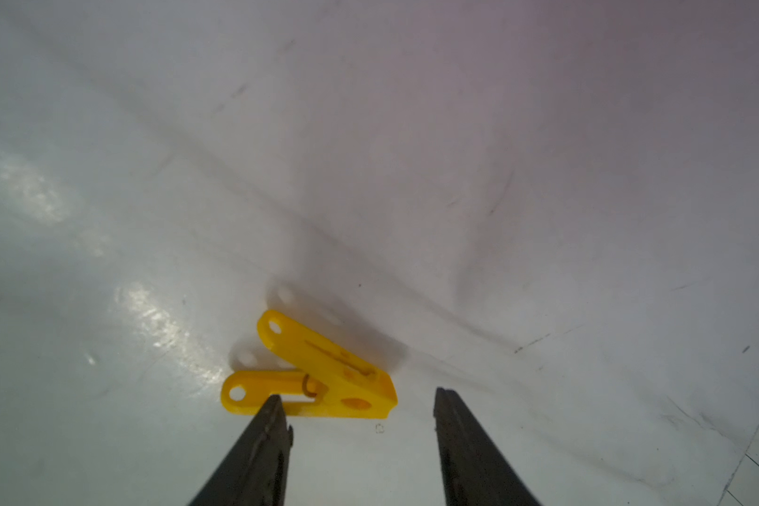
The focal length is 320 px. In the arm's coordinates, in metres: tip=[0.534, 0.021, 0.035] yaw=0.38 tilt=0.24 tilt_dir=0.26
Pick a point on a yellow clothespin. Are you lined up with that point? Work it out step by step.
Yellow clothespin: pixel (349, 387)
Where the gripper would land: (343, 379)
Error right in the picture: about 0.001 m
Error up in the picture: about -0.003 m
Picture right, in the arm's axes = (cos(yaw), sin(yaw)) = (cos(0.38), sin(0.38)) = (0.929, 0.371)
Picture up, in the arm's axes = (-sin(yaw), cos(yaw)) = (-0.371, 0.929)
Move = error right * picture right + error up * picture up = 0.001 * (0.929, 0.371) + (-0.003) * (-0.371, 0.929) = (0.002, -0.002) m
Target = tip + move = (0.534, 0.021) + (0.002, -0.002) = (0.536, 0.019) m
Distance to move = sqrt(0.002^2 + (-0.002)^2) = 0.003 m
Lined up (within 0.02 m)? 0.003 < 0.02, so yes
